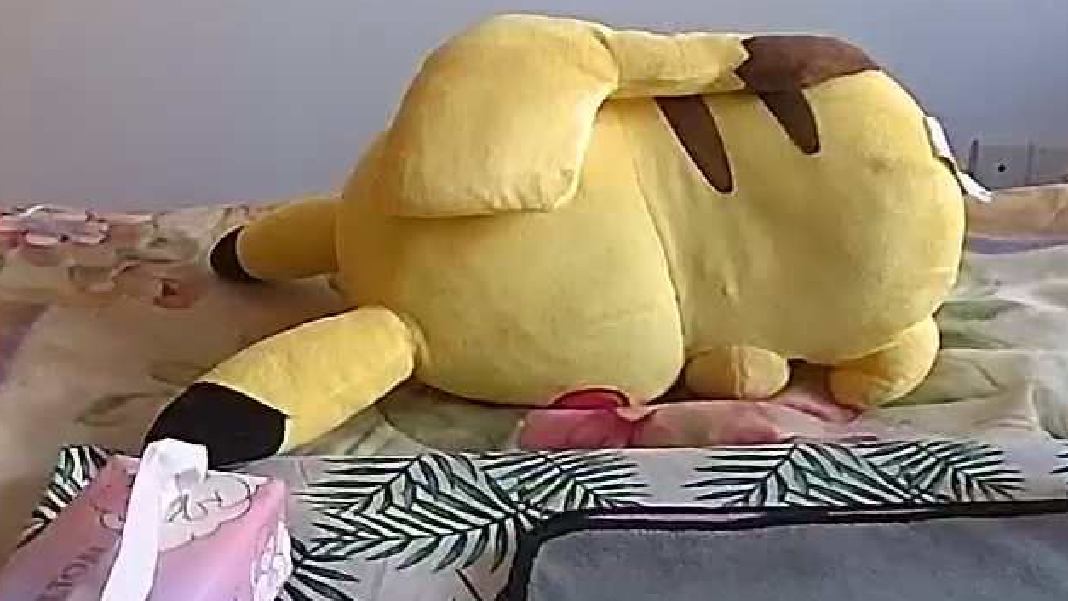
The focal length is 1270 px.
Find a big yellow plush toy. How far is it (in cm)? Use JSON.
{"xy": [574, 208], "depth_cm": 66.9}
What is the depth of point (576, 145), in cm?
66.2
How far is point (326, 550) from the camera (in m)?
0.529
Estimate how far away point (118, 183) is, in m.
1.596
